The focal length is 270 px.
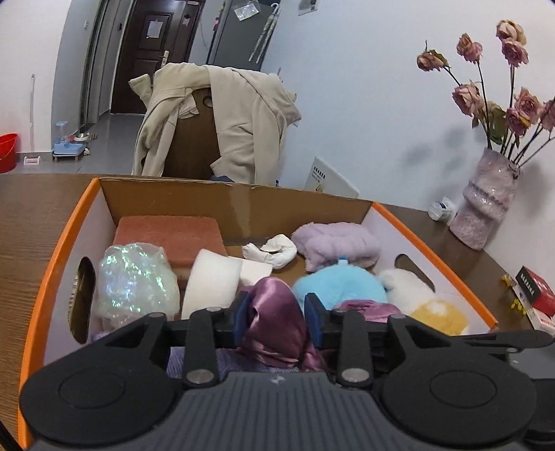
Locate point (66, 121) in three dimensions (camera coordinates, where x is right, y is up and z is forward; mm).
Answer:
(-2080, 1045, 1842)

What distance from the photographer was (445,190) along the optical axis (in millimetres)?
698

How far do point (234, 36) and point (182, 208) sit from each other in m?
2.691

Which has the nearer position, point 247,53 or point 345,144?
point 345,144

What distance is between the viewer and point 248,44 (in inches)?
88.08

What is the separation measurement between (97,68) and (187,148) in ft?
10.600

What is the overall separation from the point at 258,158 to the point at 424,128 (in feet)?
1.923

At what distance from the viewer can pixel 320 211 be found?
30.8 cm

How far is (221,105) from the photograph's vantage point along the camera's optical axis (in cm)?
80.4

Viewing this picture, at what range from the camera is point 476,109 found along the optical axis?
398mm

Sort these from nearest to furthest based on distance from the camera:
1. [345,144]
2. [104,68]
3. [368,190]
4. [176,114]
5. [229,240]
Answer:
[229,240] < [176,114] < [368,190] < [345,144] < [104,68]

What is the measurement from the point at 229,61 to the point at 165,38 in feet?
6.421

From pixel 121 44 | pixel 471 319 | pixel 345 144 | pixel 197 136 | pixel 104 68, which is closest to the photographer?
pixel 471 319

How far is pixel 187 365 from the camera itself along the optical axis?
6.1 centimetres

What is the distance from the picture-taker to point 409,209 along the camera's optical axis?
60.2cm

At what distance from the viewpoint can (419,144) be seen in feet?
2.587

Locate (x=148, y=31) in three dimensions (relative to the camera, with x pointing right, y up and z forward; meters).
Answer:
(-2.002, 3.037, 2.927)

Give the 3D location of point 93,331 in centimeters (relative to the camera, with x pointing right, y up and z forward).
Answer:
(-11.5, -6.5, 12.6)

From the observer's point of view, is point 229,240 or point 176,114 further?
point 176,114

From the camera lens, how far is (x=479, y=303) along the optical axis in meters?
0.189

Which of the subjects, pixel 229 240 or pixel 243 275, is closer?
pixel 243 275

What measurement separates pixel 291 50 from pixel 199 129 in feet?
4.871

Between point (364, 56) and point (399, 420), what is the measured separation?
1.364m
